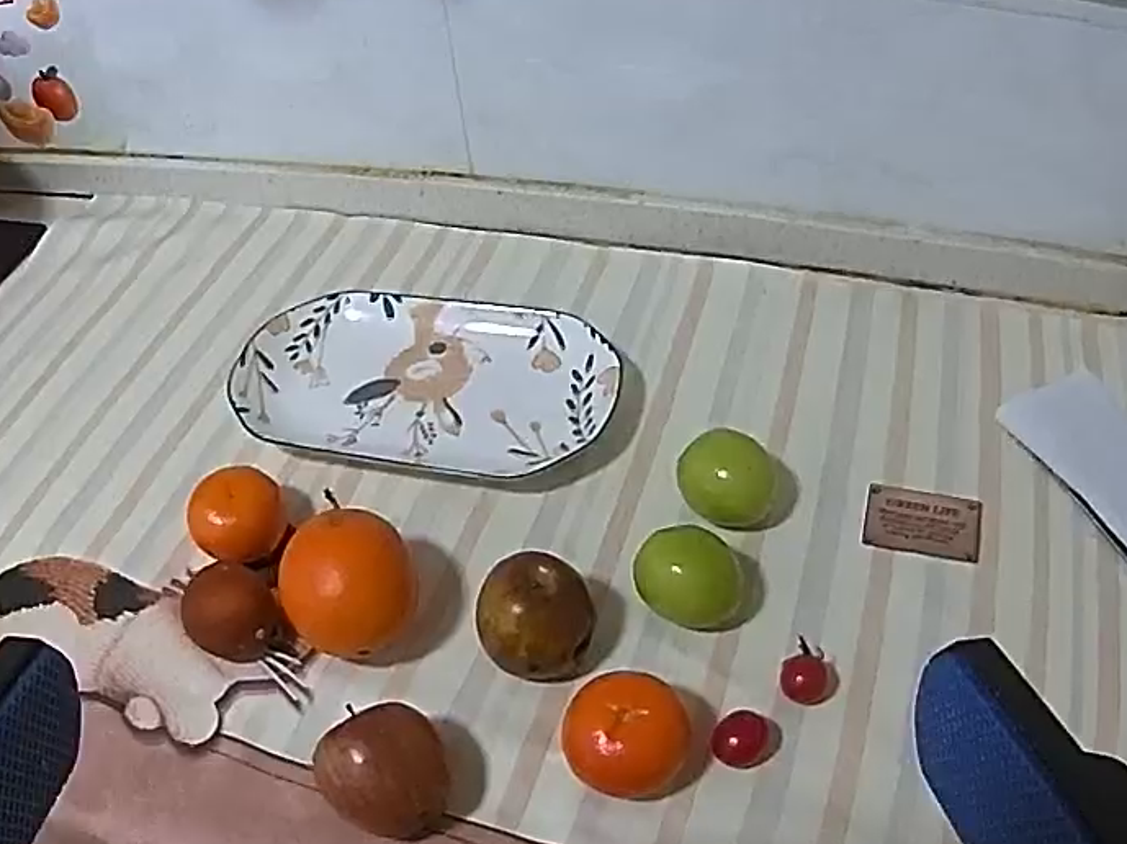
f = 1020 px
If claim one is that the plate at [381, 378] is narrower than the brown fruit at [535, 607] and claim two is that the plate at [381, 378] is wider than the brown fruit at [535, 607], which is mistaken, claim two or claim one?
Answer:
claim one
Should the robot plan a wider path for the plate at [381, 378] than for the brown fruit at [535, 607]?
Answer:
yes
